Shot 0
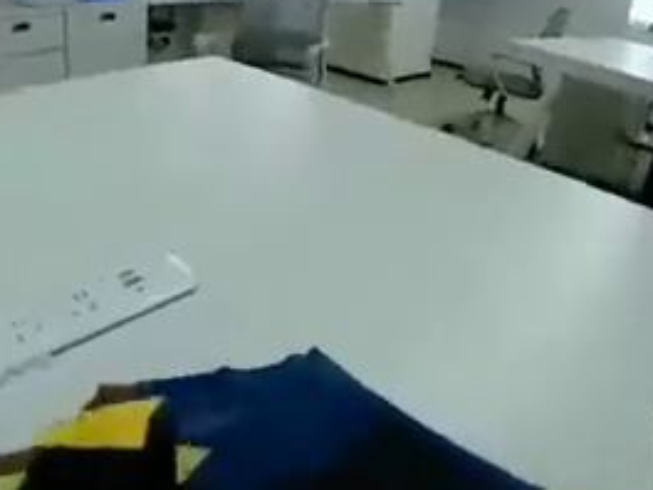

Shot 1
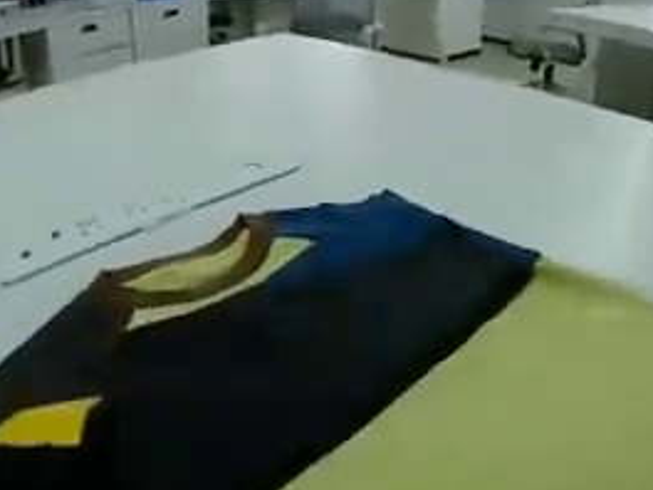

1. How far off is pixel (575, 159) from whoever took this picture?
50.6 cm.
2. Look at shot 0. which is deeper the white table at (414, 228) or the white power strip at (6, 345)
The white table.
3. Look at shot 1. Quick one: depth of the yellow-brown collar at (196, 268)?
35.2 cm.
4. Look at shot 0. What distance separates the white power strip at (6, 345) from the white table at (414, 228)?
33.3 cm.
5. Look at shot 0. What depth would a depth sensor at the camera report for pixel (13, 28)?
172.0 cm.
